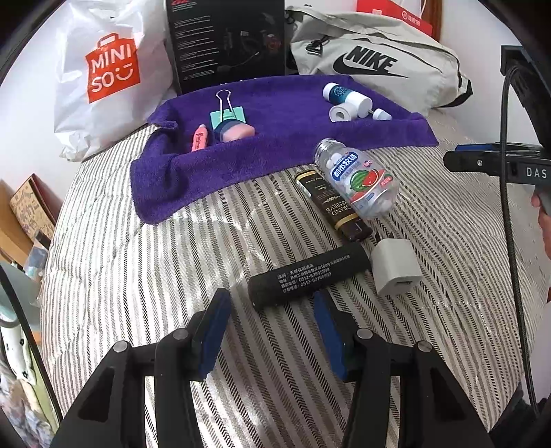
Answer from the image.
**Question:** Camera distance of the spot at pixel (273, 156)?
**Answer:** 17.6 cm

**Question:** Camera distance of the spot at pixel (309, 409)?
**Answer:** 8.8 cm

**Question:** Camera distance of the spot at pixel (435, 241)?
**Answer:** 14.3 cm

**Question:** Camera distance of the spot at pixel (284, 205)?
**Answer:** 16.8 cm

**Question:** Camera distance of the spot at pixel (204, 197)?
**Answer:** 17.7 cm

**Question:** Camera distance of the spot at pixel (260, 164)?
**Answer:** 17.7 cm

